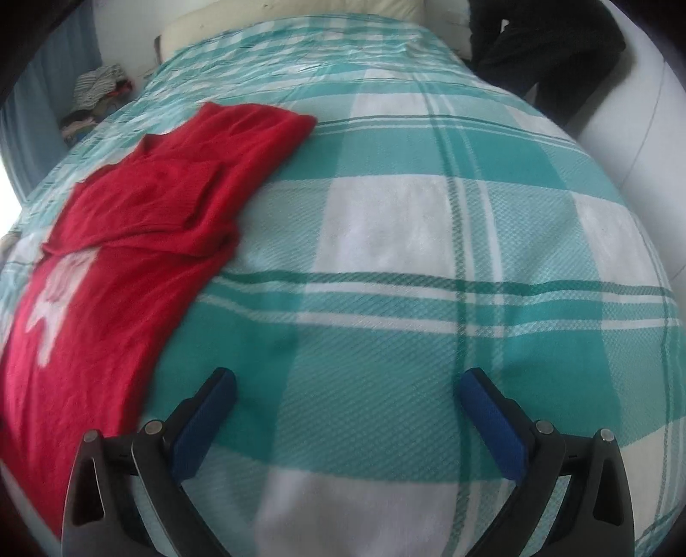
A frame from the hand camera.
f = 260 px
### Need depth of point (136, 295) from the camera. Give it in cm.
12.2 centimeters

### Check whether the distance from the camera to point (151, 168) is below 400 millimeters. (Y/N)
Y

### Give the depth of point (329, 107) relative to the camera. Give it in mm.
227 millimeters

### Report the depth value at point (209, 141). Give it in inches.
7.8 inches

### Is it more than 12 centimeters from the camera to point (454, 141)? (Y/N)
Y

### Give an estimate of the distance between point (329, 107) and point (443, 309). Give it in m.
0.241 meters

